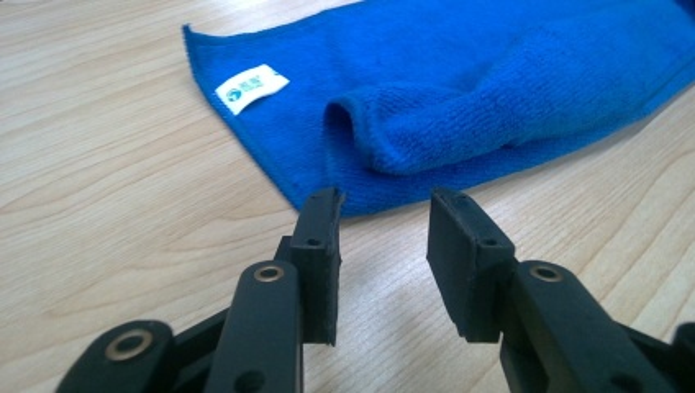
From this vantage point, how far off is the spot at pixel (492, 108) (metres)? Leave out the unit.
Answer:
0.143
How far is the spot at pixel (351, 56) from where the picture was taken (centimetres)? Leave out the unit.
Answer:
20.5
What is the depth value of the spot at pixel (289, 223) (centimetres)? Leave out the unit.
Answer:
14.3
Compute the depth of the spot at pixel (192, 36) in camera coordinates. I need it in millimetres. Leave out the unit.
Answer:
191
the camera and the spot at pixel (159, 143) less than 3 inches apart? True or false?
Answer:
False
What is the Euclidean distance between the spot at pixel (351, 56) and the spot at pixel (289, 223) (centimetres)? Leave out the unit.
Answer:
11.4
